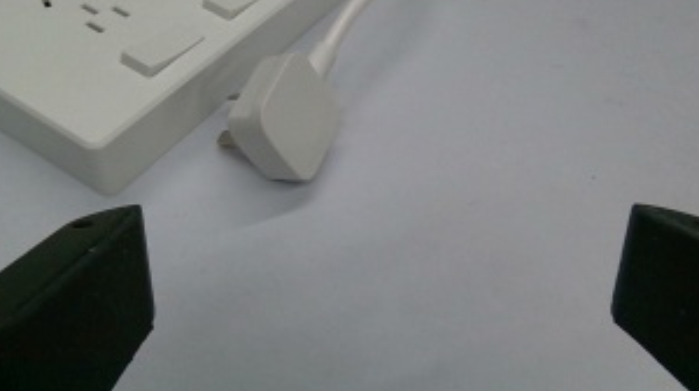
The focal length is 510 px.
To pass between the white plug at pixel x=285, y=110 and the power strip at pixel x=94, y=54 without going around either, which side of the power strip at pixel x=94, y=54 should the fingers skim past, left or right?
right
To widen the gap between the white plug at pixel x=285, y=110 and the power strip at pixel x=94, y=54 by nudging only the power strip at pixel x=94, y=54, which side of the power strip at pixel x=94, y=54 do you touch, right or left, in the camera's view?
right
